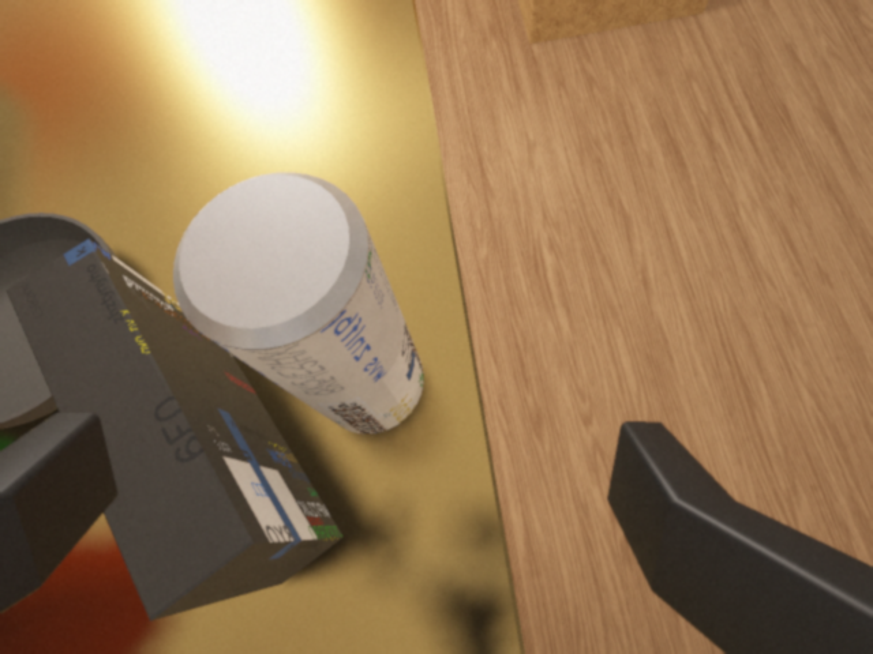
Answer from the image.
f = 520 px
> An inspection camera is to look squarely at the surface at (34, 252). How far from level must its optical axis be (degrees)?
90 degrees
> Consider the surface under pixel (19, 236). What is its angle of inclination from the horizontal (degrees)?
71 degrees
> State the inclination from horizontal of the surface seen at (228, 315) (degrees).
0 degrees
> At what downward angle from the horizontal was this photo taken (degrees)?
68 degrees
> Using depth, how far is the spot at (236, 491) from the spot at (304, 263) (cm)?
7.6 cm
